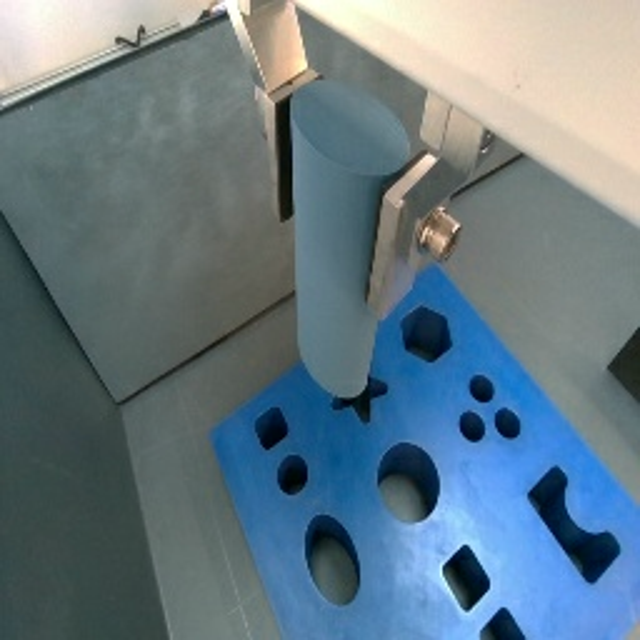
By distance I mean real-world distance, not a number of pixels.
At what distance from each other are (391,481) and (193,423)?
18.2 cm

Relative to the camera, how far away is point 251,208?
391 mm

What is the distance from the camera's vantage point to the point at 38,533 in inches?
9.19

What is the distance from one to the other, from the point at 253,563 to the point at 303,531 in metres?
0.07

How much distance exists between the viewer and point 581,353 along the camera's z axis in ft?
1.19

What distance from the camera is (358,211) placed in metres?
0.12

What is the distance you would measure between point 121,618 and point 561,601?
0.28 m

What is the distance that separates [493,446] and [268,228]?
0.25m

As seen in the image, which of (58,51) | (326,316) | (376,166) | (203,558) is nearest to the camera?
(376,166)

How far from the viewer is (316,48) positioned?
391 mm

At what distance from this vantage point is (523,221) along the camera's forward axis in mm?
441

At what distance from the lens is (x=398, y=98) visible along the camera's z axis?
0.42m

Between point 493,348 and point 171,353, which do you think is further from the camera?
point 171,353

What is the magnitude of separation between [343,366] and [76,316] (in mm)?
291

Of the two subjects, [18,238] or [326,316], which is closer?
[326,316]

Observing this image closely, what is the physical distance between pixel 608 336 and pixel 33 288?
0.52 m

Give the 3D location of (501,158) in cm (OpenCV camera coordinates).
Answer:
(23.1, -15.1, 47.6)

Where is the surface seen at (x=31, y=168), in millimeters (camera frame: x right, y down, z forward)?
(-239, -98, 330)

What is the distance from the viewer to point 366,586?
9.75 inches

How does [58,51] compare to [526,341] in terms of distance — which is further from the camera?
[58,51]

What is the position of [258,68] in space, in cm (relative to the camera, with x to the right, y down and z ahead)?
(-1.7, -6.0, 12.2)

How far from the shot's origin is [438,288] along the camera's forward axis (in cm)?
34.6

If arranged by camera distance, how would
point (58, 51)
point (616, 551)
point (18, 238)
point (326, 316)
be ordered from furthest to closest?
point (58, 51) > point (18, 238) > point (616, 551) > point (326, 316)
